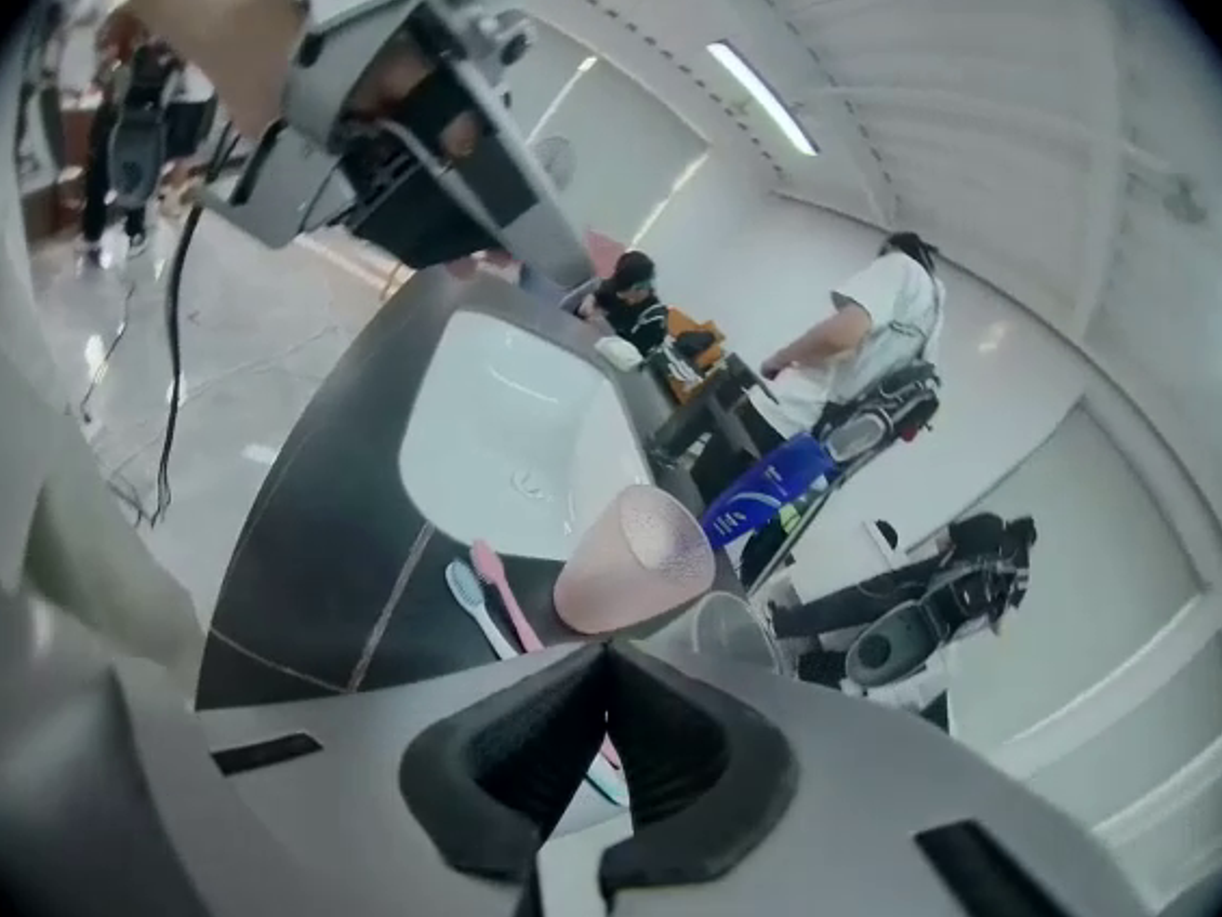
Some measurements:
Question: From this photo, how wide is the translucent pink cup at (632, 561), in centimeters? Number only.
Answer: 6.8

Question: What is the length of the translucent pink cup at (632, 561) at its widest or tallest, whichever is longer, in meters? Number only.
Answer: 0.113

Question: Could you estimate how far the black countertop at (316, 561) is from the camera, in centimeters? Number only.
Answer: 14.6

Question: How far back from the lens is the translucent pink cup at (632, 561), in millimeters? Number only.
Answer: 174

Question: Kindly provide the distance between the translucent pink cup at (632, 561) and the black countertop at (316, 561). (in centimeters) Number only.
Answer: 18.2

